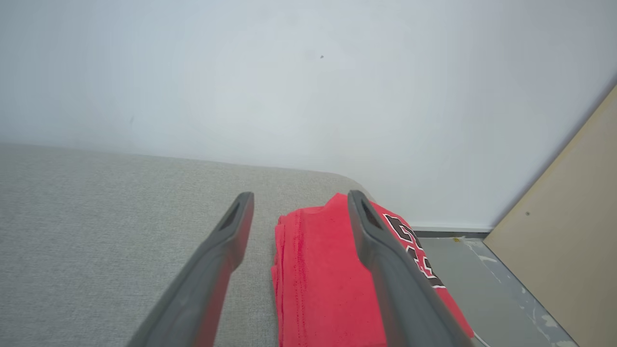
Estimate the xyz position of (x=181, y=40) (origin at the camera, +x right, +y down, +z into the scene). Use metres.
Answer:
(-0.236, -0.279, 0.426)

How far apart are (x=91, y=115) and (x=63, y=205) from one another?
314mm

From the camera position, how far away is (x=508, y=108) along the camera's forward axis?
0.655m

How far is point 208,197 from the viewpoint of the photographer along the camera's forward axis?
33.3cm

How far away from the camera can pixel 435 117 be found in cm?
62.5

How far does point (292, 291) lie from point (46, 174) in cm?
35.9

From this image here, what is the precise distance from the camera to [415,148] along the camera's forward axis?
67.4 centimetres

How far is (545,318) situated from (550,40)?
0.862 meters

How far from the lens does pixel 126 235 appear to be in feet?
0.821

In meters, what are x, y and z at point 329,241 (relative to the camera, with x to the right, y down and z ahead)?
(0.021, 0.051, 0.241)

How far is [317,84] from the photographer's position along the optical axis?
0.521m

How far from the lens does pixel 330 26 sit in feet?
1.508

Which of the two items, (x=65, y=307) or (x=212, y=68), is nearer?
(x=65, y=307)

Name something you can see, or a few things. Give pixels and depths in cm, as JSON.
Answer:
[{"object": "tan board", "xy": [569, 232], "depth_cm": 77.2}, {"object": "garment", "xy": [317, 285], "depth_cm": 21.3}]

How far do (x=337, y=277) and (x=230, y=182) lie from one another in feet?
0.785

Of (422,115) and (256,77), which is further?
(422,115)

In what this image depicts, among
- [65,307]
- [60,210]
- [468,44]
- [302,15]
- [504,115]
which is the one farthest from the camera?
[504,115]

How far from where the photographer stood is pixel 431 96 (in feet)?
1.929
